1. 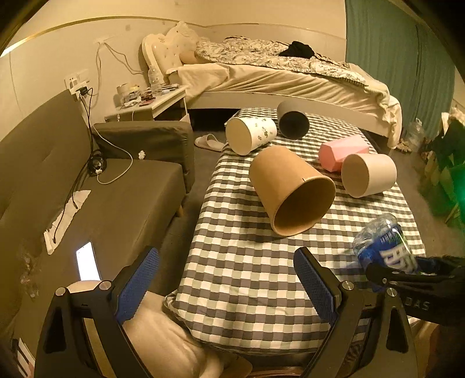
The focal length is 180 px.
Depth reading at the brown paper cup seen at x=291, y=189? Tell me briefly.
It's about 0.158 m away.
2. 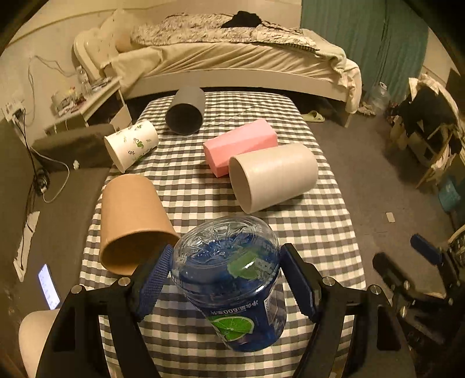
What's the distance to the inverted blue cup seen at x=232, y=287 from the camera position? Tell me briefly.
The camera is 0.079 m from the inverted blue cup seen at x=232, y=287.
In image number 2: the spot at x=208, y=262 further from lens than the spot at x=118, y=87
no
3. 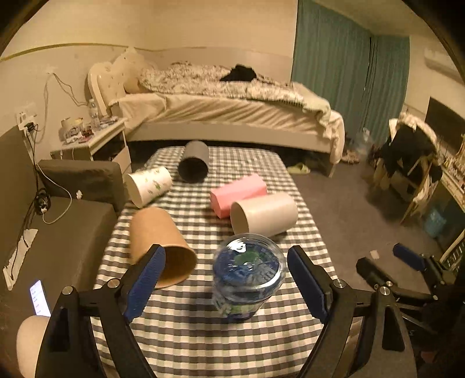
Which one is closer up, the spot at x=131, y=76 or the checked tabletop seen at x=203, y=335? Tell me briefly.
The checked tabletop seen at x=203, y=335 is nearer the lens.
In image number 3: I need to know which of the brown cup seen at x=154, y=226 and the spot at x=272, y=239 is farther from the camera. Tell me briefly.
The spot at x=272, y=239 is deeper.
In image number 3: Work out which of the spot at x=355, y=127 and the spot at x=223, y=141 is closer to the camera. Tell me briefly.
Closer: the spot at x=223, y=141
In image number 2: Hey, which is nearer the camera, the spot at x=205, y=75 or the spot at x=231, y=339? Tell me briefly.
The spot at x=231, y=339.
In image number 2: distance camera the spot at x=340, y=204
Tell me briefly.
0.234 m.
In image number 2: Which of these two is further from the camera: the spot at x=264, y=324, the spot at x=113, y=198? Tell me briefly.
The spot at x=113, y=198, it's more distant.
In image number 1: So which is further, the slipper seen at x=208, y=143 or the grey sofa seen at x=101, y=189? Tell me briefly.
That's the slipper.
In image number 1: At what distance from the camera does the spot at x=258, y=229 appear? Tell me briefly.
Maybe 0.219 m.
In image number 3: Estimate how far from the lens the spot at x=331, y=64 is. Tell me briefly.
Looks like 1.921 m.
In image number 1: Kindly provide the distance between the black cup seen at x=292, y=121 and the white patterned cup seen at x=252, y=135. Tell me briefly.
Straight line: 0.138 m.
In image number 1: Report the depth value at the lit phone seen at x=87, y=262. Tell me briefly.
Its depth is about 0.383 m.
